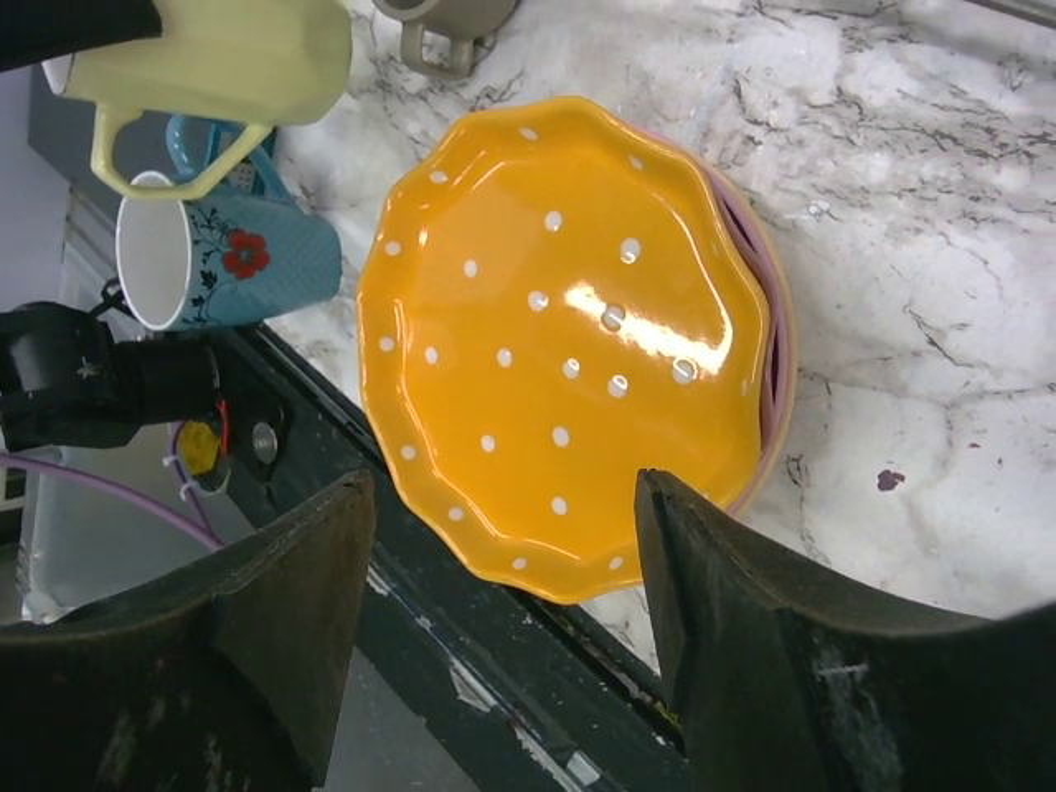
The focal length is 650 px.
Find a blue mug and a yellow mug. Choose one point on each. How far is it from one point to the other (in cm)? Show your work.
Blue mug: pixel (233, 256), depth ≈ 33.3 cm
Yellow mug: pixel (261, 65), depth ≈ 27.6 cm
Difference across the image ≈ 8.0 cm
Depth difference = 33.3 − 27.6 = 5.7 cm
Straight-line distance = √(difference across the image² + depth difference²) = √(8.0² + 5.7²) = 9.8 cm
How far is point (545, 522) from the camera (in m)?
0.279
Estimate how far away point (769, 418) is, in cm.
21.7
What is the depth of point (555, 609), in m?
0.347
